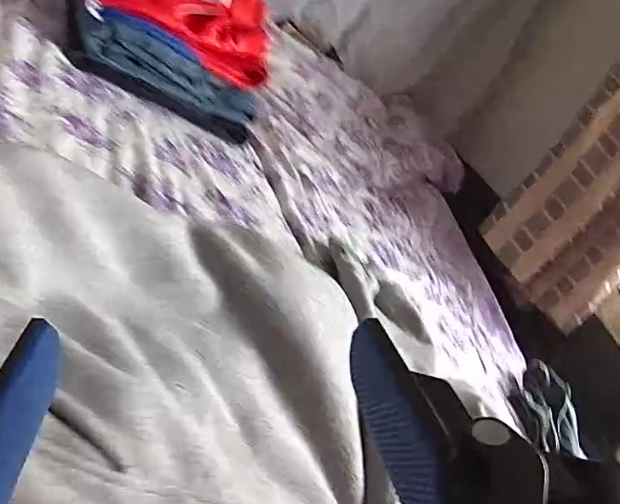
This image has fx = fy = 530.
shallower of point (223, 33) and point (391, 386): point (391, 386)
farther from lens, point (45, 258) or point (301, 128): point (301, 128)
3D distance between point (223, 33) and point (161, 140) (cm): 15.3
point (308, 299) depth (cm): 31.6
point (161, 140) camera depth (cm): 48.0
point (45, 258) to point (301, 128) straight line (cm): 66.9
